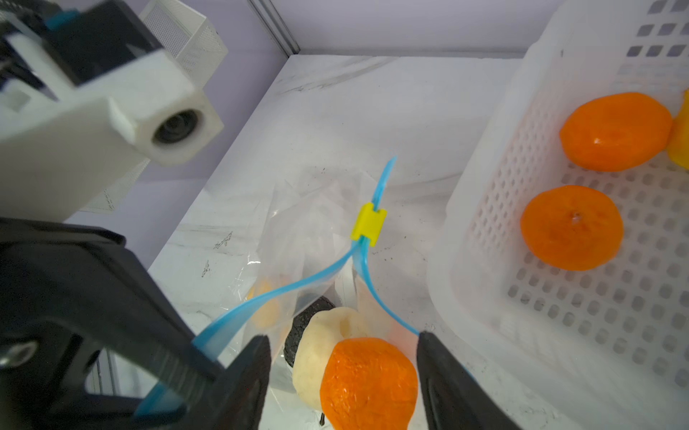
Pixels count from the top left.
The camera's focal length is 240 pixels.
Suppose the image is cut in two down the middle and only the right piece is saved. Is the part of the white perforated basket at (484, 223) in the saved piece?
Answer: yes
To look directly at the white perforated basket at (484, 223), should a person facing the camera head-on turn left or right?
Answer: left
